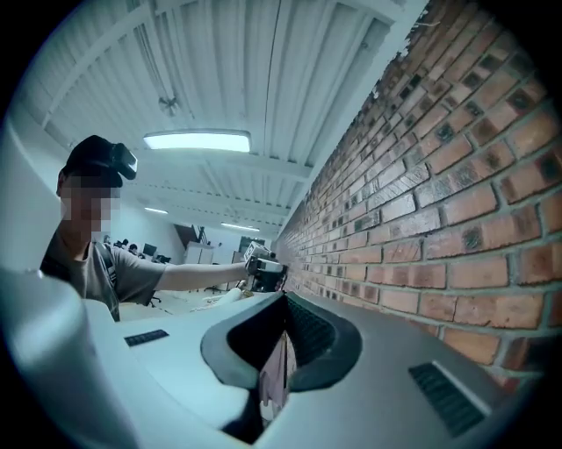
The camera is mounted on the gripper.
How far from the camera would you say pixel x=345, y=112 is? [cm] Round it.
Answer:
It's 69 centimeters away.
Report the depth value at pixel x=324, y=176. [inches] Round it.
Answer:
That's 38 inches.
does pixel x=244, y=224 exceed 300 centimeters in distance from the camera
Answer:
Yes
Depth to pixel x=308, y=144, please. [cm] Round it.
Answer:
That's 130 centimeters.
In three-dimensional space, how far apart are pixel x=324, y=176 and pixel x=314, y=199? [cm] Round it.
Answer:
21 centimeters or so.
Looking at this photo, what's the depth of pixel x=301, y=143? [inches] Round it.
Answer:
Looks like 52 inches.
